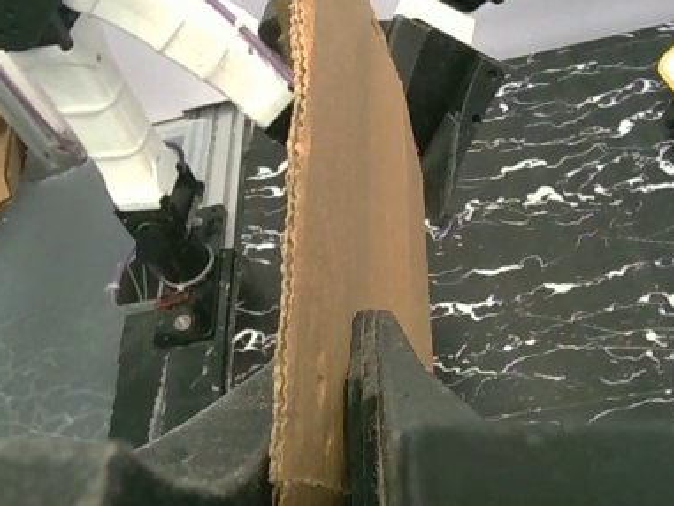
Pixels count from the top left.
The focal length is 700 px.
Which is closer to the camera if you compare the surface at 552,363 and the surface at 651,107? Answer in a sentence.
Answer: Between the surface at 552,363 and the surface at 651,107, the one that comes first in depth is the surface at 552,363.
Which is closer to the camera if you compare the surface at 482,453 and the surface at 197,453? Answer in a sentence.
Answer: Between the surface at 482,453 and the surface at 197,453, the one that comes first in depth is the surface at 482,453.
Which is closer to the camera if you compare the surface at 234,223 and the surface at 482,344? Answer in a sentence.
Answer: Between the surface at 234,223 and the surface at 482,344, the one that comes first in depth is the surface at 482,344.
